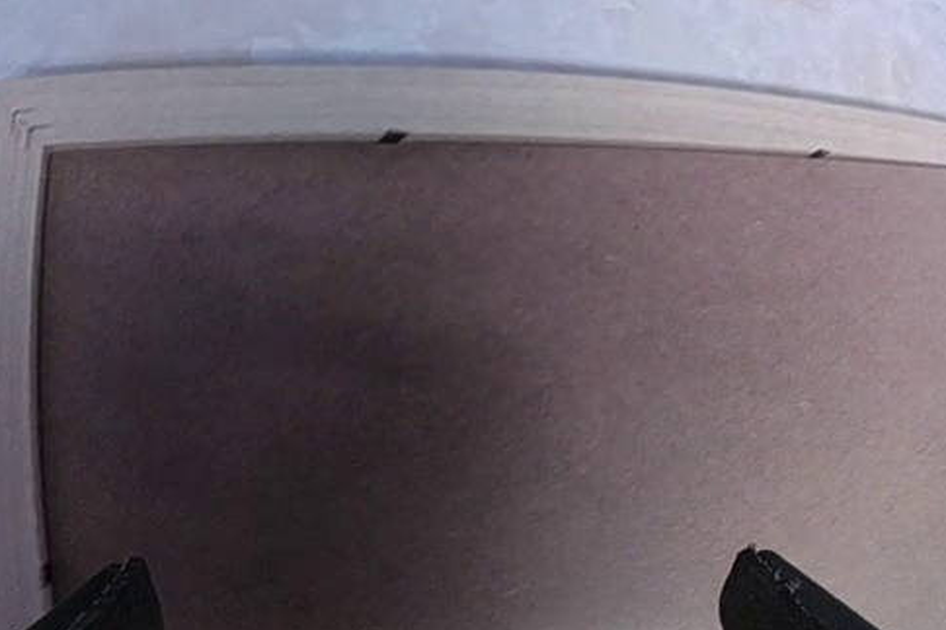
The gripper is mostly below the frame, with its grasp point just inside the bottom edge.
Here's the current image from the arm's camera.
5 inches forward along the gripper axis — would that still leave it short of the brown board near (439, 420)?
no
